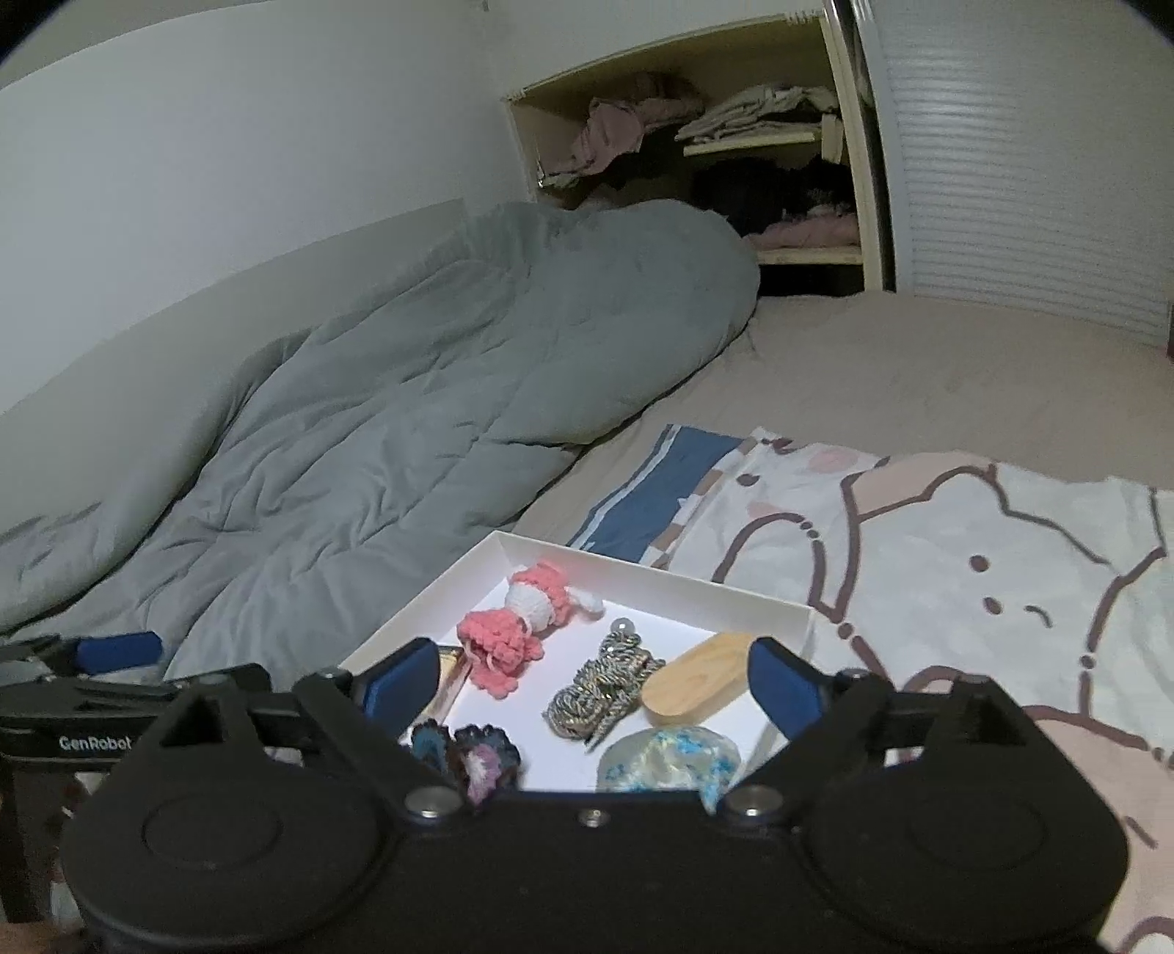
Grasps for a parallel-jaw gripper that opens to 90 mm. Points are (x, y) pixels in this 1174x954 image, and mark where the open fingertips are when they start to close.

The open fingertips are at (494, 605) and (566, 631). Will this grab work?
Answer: Yes

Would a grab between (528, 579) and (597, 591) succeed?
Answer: No

